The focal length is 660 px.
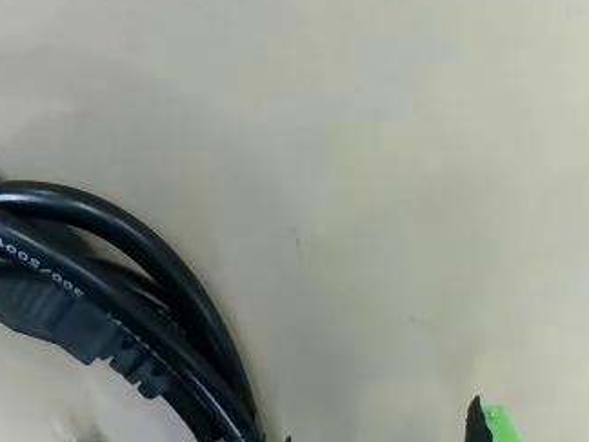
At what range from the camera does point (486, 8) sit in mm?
136

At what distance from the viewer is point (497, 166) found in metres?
0.145

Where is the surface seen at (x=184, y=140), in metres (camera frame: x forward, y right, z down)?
(0.134, -0.023, -0.017)

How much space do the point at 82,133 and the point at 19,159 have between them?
0.015 meters

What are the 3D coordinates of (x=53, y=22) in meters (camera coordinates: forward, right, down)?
(0.124, -0.049, -0.041)

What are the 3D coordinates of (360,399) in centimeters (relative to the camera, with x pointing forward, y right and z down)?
(15.4, 1.6, 4.3)

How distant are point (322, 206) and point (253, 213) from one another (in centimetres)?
1.5

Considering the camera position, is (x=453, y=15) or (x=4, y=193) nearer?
(x=4, y=193)

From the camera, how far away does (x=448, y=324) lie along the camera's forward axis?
0.153 m

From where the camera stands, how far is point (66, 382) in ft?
0.467

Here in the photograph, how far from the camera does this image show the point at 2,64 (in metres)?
0.124

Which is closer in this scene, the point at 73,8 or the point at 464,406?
the point at 73,8

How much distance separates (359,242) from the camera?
14.4cm

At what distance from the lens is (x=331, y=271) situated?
0.145 m

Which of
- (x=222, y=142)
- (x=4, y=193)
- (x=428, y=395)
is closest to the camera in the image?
(x=4, y=193)

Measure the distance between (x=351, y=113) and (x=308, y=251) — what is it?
3.1 centimetres

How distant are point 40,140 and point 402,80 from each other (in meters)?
0.077

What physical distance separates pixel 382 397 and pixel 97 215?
0.081 metres

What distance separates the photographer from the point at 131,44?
0.419ft

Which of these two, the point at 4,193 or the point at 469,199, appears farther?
the point at 469,199

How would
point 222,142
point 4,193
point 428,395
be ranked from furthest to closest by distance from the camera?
point 428,395 > point 222,142 > point 4,193

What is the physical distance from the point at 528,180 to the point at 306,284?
57 millimetres

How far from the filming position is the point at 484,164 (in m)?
0.144
